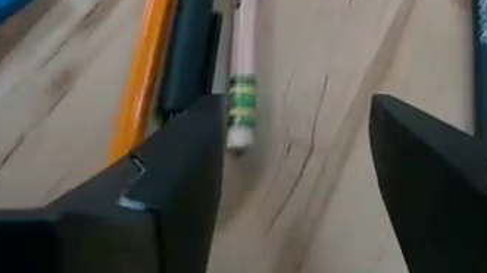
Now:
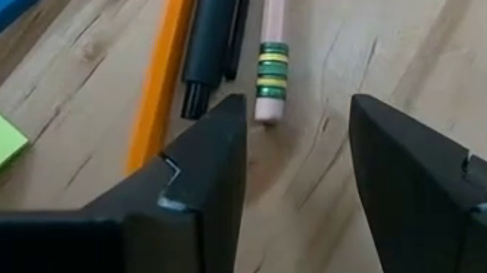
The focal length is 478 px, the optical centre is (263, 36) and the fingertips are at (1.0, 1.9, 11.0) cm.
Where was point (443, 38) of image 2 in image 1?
[381, 75]
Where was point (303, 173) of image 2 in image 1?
[269, 197]
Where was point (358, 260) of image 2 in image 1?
out of view
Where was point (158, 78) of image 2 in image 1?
[135, 105]
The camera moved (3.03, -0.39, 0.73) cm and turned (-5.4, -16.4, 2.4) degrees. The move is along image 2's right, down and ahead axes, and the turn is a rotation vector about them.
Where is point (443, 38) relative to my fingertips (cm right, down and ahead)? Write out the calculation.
Same point in image 1: (381, 75)
Lens distortion: small
With the camera's turn undone = (381, 75) rotated by (5.4, 16.4, -2.4) degrees = (542, 23)
Parallax in x = 542 − 443 = 99 px
Pixels from centre = 542 − 263 = 279 px
Depth = (focal length × move right − pixels from centre × move ahead) / parallax = (478 × 3.03 − 279 × 0.73) / 99 = (1448.34 − 203.67) / 99 = 1244.67 / 99 = 12.6 cm
Right of the camera = (x − centre x) × depth / focal length = (443 − 263) × 12.6 / 478 = 4.7 cm
Down from the camera = (y − centre y) × depth / focal length = (38 − 36) × 12.6 / 478 = 0.1 cm
From the fingertips = (right, down, depth) − fingertips = (4.7, 0.1, 12.6) − (1.0, 1.9, 11.0) = (3.7, -1.8, 1.6) cm
Between the fingers? no
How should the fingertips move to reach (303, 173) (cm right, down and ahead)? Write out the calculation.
Same point in image 1: (269, 197)
Lens distortion: small
With the camera's turn undone = (269, 197) rotated by (5.4, 16.4, -2.4) degrees = (414, 151)
Parallax in x = 414 − 303 = 111 px
Pixels from centre = 414 − 263 = 151 px
Depth = (focal length × move right − pixels from centre × move ahead) / parallax = (478 × 3.03 − 151 × 0.73) / 111 = (1448.34 − 110.23) / 111 = 1338.11 / 111 = 12.1 cm
Right of the camera = (x − centre x) × depth / focal length = (303 − 263) × 12.1 / 478 = 1.0 cm
Down from the camera = (y − centre y) × depth / focal length = (173 − 36) × 12.1 / 478 = 3.5 cm
From the fingertips = (right, down, depth) − fingertips = (1.0, 3.5, 12.1) − (1.0, 1.9, 11.0) = (0.0, 1.6, 1.1) cm
Between the fingers? no
